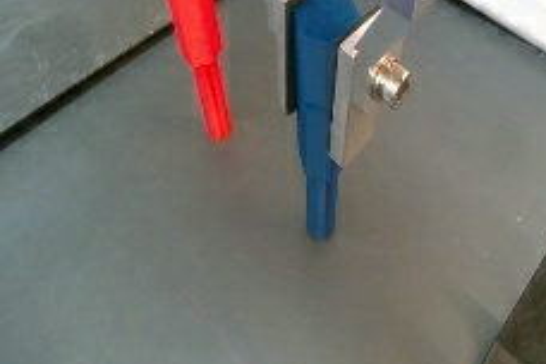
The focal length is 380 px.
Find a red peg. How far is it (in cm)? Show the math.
Location: (192, 17)
Edges: (176, 25), (216, 15)
Size in pixels = sqrt((216 - 176)**2 + (25 - 15)**2) = 41 px
True size ~ 2.0 cm
Depth = focal length * true size / size in pixels = 380 * 2.0 / 41 = 18.5 cm
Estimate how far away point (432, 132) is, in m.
0.234
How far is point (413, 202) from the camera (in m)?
0.210
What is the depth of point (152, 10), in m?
0.287
